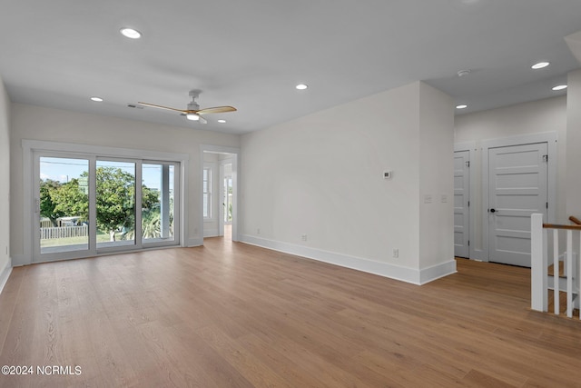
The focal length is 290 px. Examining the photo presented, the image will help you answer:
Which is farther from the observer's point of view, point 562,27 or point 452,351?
point 562,27

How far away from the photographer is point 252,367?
2072 mm

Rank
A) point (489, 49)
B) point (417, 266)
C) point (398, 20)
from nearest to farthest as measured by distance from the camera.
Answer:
point (398, 20)
point (489, 49)
point (417, 266)

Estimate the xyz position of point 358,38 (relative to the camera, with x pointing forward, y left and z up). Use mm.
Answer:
(2906, -681, 1563)

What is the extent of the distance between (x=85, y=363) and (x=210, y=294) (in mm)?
1537

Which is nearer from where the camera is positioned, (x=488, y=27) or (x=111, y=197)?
(x=488, y=27)

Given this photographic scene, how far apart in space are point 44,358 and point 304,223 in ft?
14.1

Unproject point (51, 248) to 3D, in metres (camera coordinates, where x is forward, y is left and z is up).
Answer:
(5.37, 4.45, -1.01)

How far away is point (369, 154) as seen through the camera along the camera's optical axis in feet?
15.3

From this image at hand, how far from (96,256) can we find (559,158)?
8381 millimetres

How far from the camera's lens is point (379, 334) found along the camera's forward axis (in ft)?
8.39

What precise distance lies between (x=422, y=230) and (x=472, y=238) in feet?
7.46

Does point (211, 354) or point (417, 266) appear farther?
point (417, 266)

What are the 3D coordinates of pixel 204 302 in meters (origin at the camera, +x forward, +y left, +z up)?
(3.31, 0.99, -1.24)

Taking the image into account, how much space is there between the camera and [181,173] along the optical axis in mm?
6848

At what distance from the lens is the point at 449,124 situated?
4.55 m

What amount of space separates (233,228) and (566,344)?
258 inches

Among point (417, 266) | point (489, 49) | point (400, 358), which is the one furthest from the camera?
point (417, 266)

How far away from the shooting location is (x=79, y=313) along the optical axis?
299 centimetres

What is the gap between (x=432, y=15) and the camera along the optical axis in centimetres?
253

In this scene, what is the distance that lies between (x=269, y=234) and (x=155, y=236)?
259 centimetres

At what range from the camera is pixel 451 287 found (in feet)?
12.7

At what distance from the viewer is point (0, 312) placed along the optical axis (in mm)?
3014
